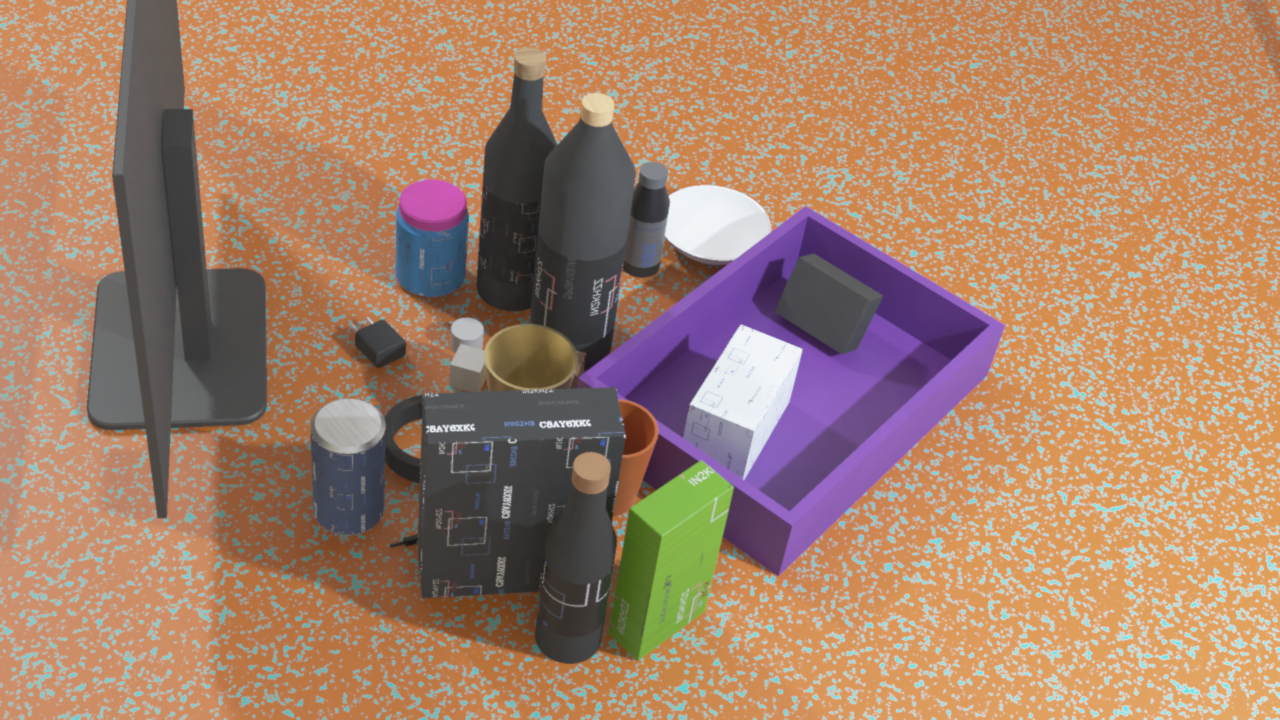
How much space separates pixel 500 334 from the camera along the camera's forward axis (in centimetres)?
166.6

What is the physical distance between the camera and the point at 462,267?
182.7 cm

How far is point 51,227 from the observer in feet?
6.051

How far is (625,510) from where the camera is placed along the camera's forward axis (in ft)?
5.416

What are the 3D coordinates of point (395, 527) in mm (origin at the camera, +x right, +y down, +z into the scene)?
(-228, 157, 1610)

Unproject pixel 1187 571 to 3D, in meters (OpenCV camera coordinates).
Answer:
(0.534, 0.206, 1.682)

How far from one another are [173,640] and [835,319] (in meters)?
0.747

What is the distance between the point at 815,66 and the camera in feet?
7.275

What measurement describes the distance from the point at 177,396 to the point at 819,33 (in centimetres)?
102.0

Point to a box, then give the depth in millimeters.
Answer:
(669, 559), 1450 millimeters

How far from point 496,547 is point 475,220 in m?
0.525

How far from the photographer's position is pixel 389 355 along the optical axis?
1748mm

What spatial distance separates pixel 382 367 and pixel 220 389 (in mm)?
163

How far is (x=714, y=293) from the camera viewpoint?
5.881 ft

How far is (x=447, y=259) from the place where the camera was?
5.891 ft

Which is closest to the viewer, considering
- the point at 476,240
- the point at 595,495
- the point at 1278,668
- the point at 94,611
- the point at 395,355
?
the point at 595,495

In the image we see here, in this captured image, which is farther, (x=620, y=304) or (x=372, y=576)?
(x=620, y=304)

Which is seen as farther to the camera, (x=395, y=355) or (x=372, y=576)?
(x=395, y=355)
